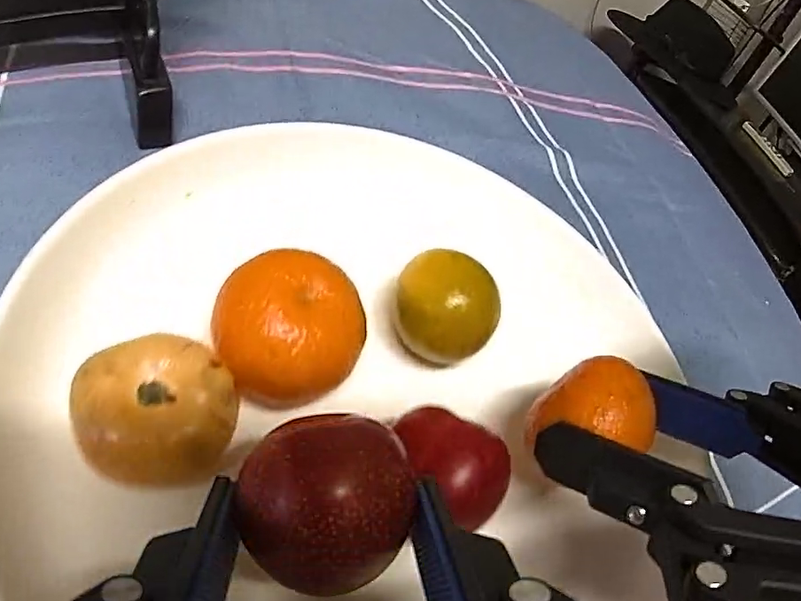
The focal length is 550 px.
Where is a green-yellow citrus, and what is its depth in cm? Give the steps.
Pixel: (448, 305)
Opposite edges: (447, 249), (447, 366)
Span in pixels = 366 - 249 = 117 px
True span ≈ 3.9 cm
Depth = focal length × true span / span in pixels = 550 × 3.9 / 117 = 18.3 cm
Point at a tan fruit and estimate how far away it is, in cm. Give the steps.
Pixel: (151, 420)
Opposite edges: (154, 333), (154, 487)
Span in pixels = 487 - 333 = 154 px
True span ≈ 4.0 cm
Depth = focal length × true span / span in pixels = 550 × 4.0 / 154 = 14.3 cm
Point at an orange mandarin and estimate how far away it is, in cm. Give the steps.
Pixel: (289, 323)
Opposite edges: (250, 260), (328, 391)
Span in pixels = √((328 - 250)² + (391 - 260)²) = 152 px
True span ≈ 4.3 cm
Depth = focal length × true span / span in pixels = 550 × 4.3 / 152 = 15.6 cm
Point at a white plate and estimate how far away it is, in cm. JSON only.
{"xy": [112, 232], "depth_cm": 16.4}
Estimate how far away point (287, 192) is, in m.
0.203
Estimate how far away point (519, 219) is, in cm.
22.0
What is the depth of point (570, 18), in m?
0.937
